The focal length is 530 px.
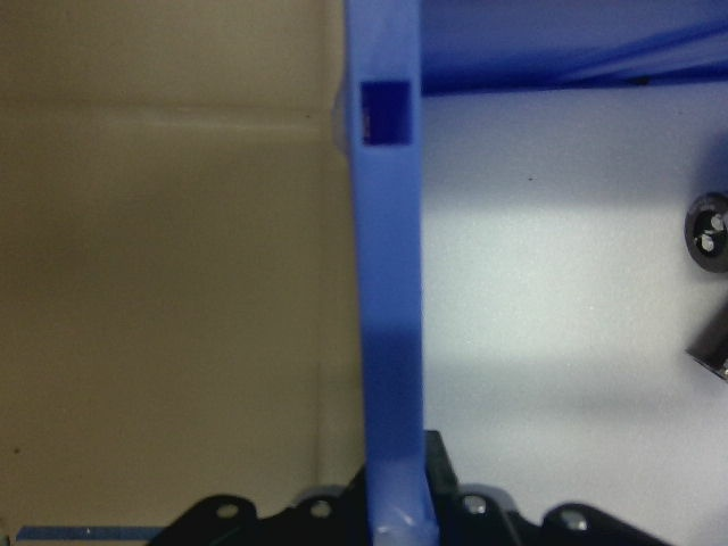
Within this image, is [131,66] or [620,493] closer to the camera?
[131,66]

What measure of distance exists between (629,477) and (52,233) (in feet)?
1.168

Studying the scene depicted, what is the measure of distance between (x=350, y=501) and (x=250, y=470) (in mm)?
210

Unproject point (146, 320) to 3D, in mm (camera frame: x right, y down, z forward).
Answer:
(-119, 26, 281)

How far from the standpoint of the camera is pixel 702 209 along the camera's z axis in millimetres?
284

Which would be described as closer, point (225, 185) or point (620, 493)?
point (225, 185)

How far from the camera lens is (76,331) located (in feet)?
0.918

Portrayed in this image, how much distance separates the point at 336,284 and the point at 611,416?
18.1cm

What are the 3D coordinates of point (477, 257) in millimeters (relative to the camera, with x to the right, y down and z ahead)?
(58, -8, 279)

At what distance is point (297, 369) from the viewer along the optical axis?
292 mm

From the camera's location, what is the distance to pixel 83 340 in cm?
28.1

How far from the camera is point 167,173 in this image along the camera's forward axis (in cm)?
26.4

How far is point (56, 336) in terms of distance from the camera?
11.01 inches

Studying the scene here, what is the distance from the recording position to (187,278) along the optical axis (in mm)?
277

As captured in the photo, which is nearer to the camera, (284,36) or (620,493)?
(284,36)

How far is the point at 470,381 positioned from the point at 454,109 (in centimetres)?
14.7

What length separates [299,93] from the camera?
0.260 metres

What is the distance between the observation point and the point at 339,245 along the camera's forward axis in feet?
0.912

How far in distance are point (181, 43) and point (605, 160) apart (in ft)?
0.730

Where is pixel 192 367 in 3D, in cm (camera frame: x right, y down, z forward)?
(-9.6, 5.2, 28.8)

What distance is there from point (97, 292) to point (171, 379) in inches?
2.37
